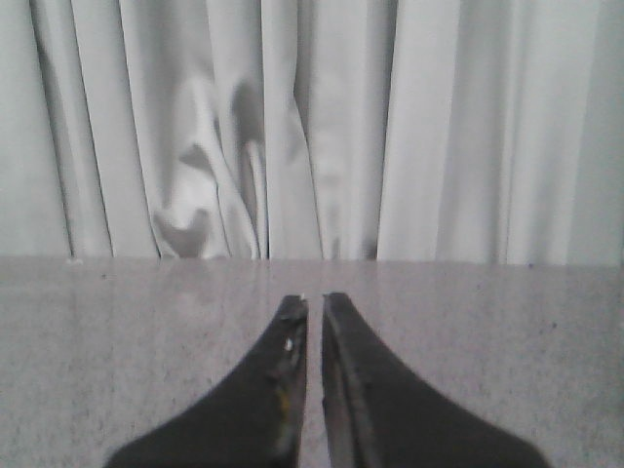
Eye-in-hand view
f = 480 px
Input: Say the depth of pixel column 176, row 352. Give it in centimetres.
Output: About 41.8 centimetres
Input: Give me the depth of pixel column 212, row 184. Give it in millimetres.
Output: About 692 millimetres
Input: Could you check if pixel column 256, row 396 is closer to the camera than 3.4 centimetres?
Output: No
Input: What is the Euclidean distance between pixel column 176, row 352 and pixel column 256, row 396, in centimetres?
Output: About 37.8 centimetres
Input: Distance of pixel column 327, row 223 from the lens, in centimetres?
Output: About 69.7 centimetres
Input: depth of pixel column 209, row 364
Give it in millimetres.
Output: About 398 millimetres
